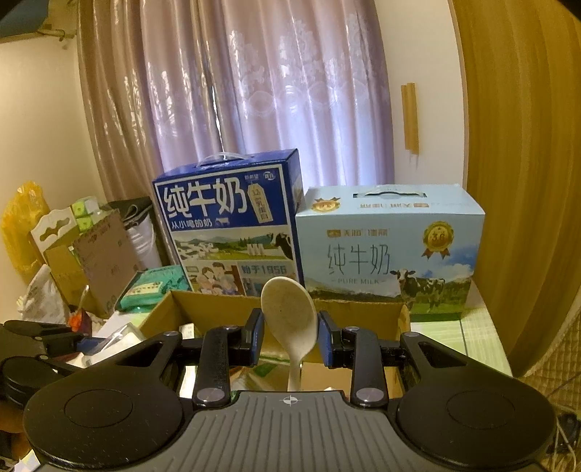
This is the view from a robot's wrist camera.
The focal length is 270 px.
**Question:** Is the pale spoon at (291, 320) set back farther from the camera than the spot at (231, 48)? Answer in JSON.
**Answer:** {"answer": false}

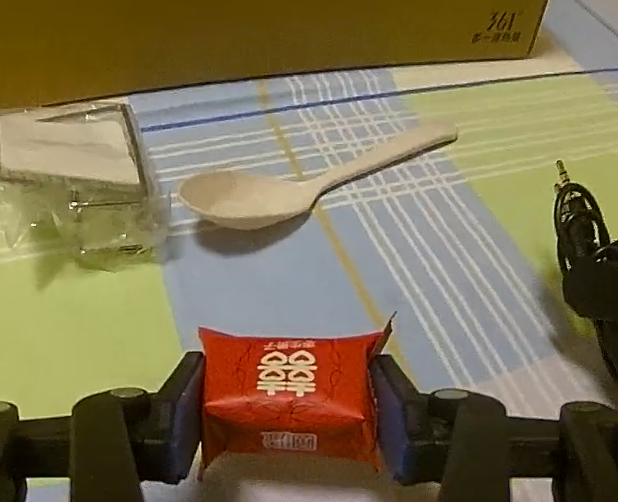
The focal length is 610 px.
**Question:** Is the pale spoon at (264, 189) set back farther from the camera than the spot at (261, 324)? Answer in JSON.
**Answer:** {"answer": true}

